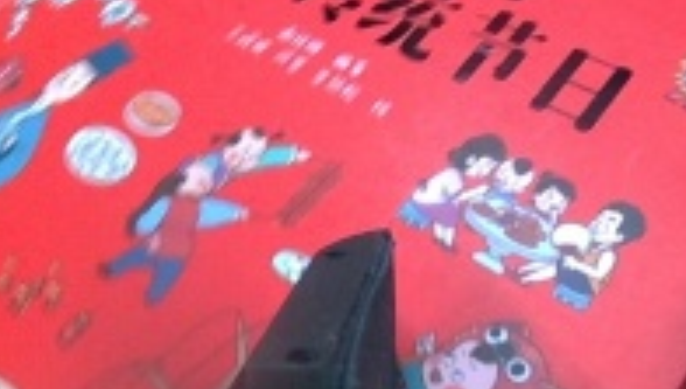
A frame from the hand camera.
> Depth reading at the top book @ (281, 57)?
Around 14.7 cm.
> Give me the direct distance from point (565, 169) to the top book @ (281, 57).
Around 6.3 cm.
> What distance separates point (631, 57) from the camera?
Around 11.6 cm.
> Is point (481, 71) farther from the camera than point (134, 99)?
No.
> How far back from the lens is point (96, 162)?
Around 14.1 cm.
